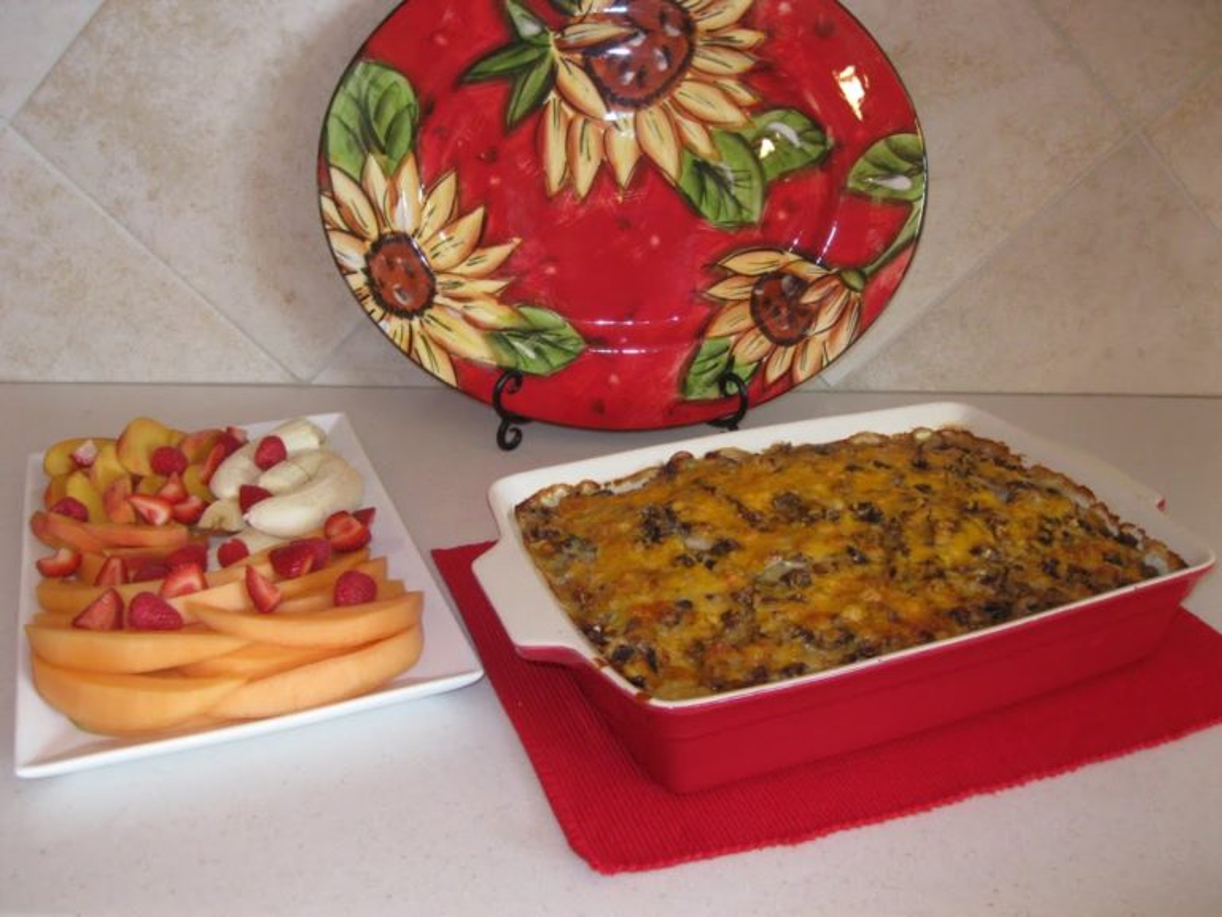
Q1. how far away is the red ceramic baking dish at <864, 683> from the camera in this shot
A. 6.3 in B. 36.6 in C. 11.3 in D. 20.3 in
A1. B

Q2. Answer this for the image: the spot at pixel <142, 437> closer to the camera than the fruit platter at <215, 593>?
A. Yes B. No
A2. B

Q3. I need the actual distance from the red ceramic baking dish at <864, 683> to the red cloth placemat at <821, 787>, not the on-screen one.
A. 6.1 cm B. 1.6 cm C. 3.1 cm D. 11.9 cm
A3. A

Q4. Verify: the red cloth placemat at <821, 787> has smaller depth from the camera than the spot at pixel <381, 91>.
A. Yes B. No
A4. A

